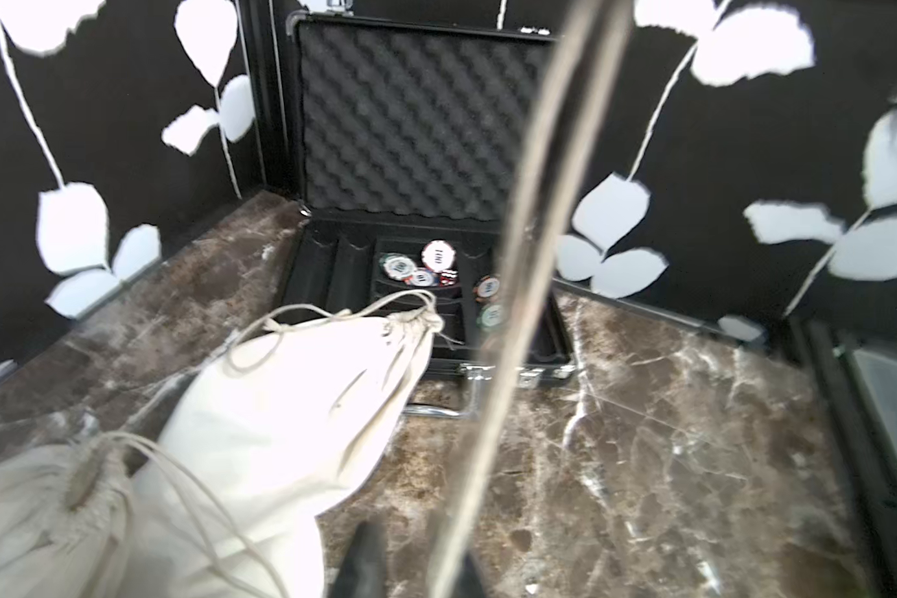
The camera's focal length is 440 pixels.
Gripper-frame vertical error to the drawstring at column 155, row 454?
The gripper should go 8.5 cm down.

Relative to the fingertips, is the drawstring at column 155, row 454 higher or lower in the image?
The drawstring at column 155, row 454 is higher in the image.

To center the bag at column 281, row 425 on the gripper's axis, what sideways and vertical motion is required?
Shift 8.2 cm left and 11.4 cm down.

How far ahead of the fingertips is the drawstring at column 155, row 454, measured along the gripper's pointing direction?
10.4 cm in the pointing direction.

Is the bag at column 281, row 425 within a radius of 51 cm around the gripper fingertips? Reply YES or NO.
YES

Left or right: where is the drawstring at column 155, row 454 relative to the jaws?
left

